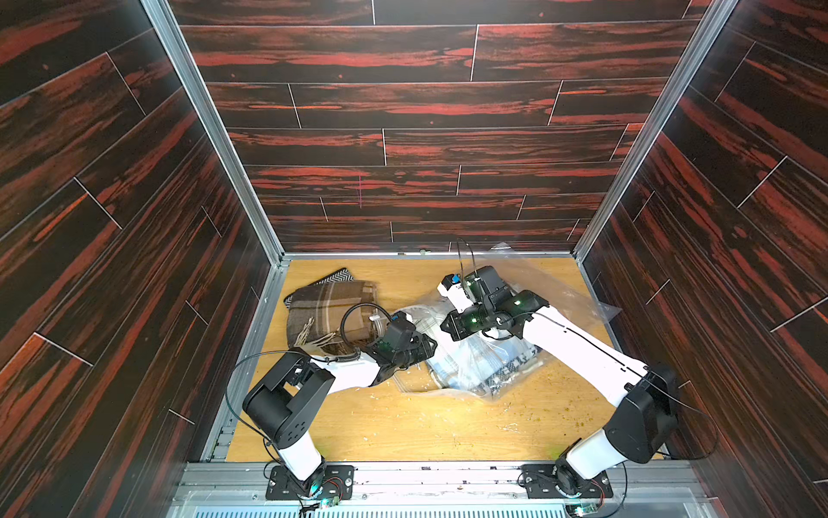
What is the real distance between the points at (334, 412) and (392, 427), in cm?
16.3
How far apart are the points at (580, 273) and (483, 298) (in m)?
0.800
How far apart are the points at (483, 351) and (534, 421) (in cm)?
22.9
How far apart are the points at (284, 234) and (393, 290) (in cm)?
47.2
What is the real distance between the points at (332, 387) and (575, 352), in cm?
38.7
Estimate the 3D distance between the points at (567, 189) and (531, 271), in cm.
30.0
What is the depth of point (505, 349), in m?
0.839
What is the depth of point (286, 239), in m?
1.218
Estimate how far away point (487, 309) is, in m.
0.625
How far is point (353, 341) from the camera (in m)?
0.966
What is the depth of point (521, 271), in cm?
115.6
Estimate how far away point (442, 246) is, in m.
1.245
